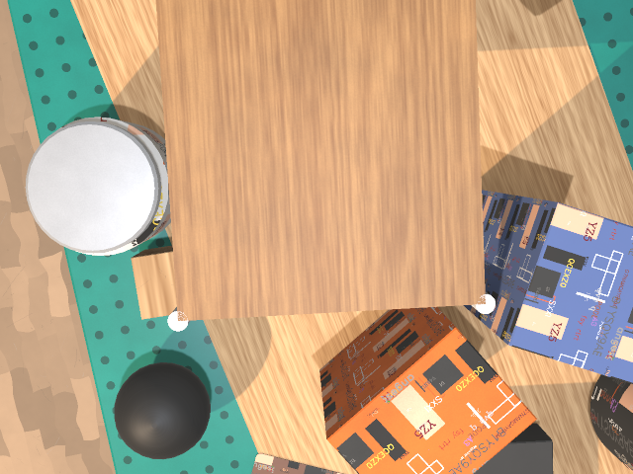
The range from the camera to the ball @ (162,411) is 54.3 centimeters.
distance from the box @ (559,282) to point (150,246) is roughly 31.3 centimeters
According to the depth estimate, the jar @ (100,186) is 49.4 centimeters from the camera.
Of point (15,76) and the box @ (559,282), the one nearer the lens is the box @ (559,282).
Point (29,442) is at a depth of 122.6 centimeters.
